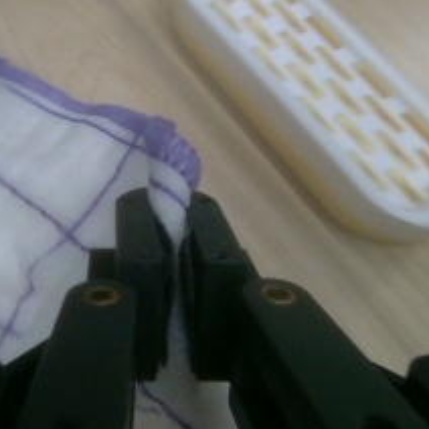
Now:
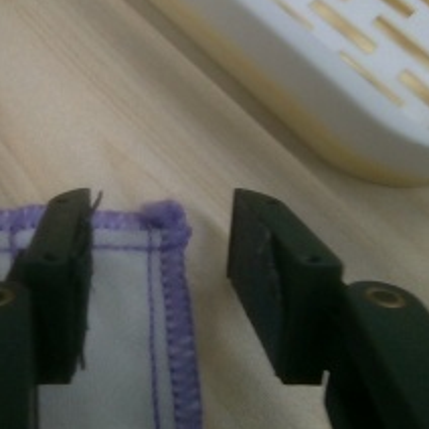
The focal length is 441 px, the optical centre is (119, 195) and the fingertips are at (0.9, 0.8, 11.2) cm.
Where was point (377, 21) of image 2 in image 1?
[377, 133]
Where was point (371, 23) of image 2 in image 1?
[373, 133]
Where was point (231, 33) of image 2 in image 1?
[283, 127]
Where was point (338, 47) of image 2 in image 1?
[349, 147]
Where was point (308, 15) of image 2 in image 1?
[332, 123]
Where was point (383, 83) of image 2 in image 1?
[376, 175]
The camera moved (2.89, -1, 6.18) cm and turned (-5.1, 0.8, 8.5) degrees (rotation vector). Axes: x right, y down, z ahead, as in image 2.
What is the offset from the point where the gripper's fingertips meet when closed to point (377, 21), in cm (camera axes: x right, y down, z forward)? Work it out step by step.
Match in image 1: (377, 133)
Lens distortion: small
With the camera's turn undone = (377, 133) rotated by (5.1, -0.8, -8.5) degrees = (359, 55)
Shift in y = 55 - 21 = 34 px
Pixels from centre = 55 - 195 = -140 px
Depth = (focal length * move down - pixels from centre * move ahead) / shift = (441 * (-1) - (-140) * 6.18) / 34 = (-441 - (-865.2)) / 34 = 424.2 / 34 = 12.5 cm
Right of the camera = (x - centre x) * depth / focal length = (377 - 119) * 12.5 / 441 = 7.3 cm
Down from the camera = (y - centre y) * depth / focal length = (21 - 195) * 12.5 / 441 = -4.9 cm
Offset = (right, down, depth) - fingertips = (7.3, -4.9, 12.5) - (0.9, 0.8, 11.2) = (6.4, -5.7, 1.3) cm
Between the fingers? no
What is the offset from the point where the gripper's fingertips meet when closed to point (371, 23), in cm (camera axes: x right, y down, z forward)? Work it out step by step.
Match in image 1: (373, 133)
Lens distortion: small
With the camera's turn undone = (373, 133) rotated by (5.1, -0.8, -8.5) degrees = (355, 56)
Shift in y = 56 - 23 = 33 px
Pixels from centre = 56 - 195 = -139 px
Depth = (focal length * move down - pixels from centre * move ahead) / shift = (441 * (-1) - (-139) * 6.18) / 33 = (-441 - (-859.02)) / 33 = 418.02 / 33 = 12.7 cm
Right of the camera = (x - centre x) * depth / focal length = (371 - 119) * 12.7 / 441 = 7.3 cm
Down from the camera = (y - centre y) * depth / focal length = (23 - 195) * 12.7 / 441 = -5.0 cm
Offset = (right, down, depth) - fingertips = (7.3, -5.0, 12.7) - (0.9, 0.8, 11.2) = (6.4, -5.8, 1.5) cm
Between the fingers? no
